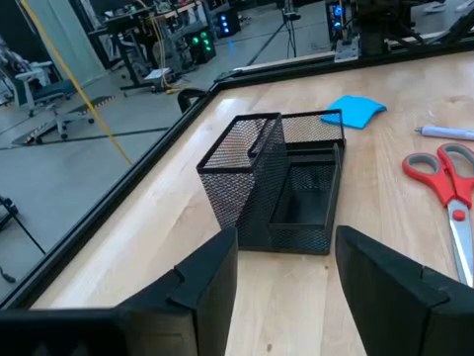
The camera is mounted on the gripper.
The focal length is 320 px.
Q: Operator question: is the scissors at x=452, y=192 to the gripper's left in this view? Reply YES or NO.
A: NO
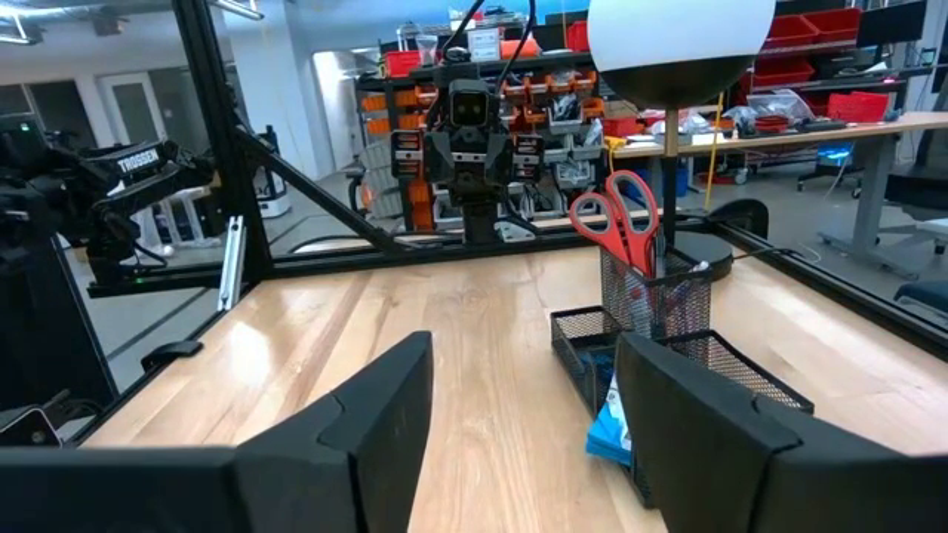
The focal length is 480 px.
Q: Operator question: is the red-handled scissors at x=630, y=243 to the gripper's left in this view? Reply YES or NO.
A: NO
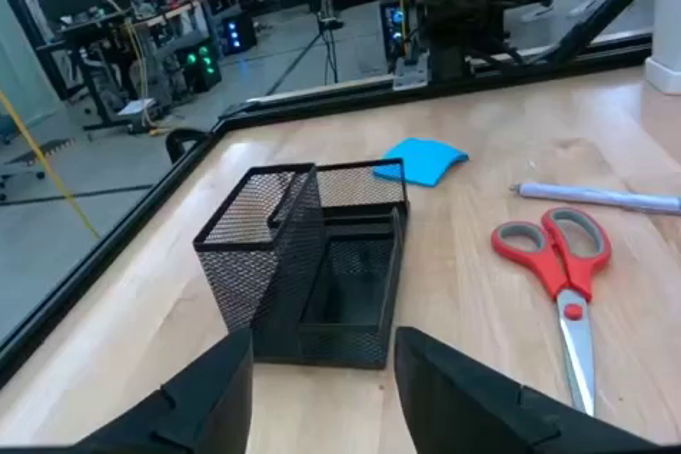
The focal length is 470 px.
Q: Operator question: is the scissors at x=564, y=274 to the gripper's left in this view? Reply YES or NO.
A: NO
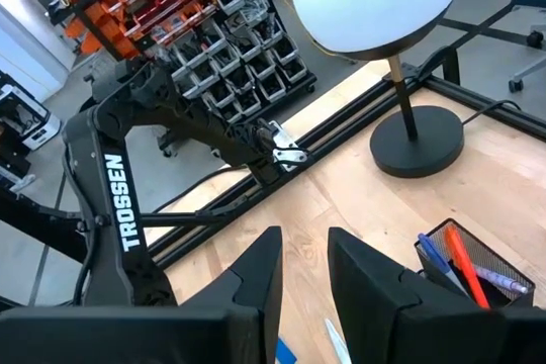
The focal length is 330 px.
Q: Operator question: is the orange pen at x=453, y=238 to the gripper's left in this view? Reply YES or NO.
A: NO
